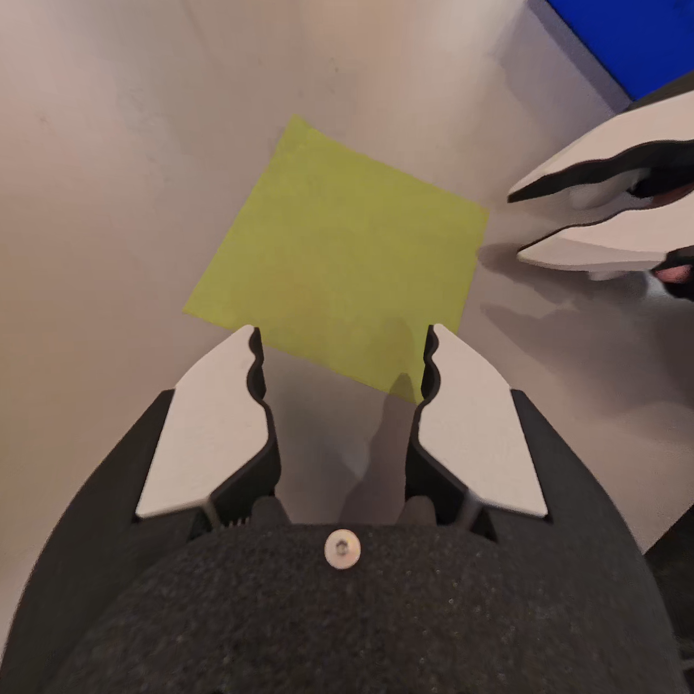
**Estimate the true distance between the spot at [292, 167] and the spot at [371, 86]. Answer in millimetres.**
103 millimetres

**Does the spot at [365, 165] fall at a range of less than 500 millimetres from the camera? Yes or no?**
Yes

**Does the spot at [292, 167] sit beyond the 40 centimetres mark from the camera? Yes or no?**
No

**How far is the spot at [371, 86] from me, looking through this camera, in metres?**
0.226 metres

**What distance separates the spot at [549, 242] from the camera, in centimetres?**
14.8 centimetres

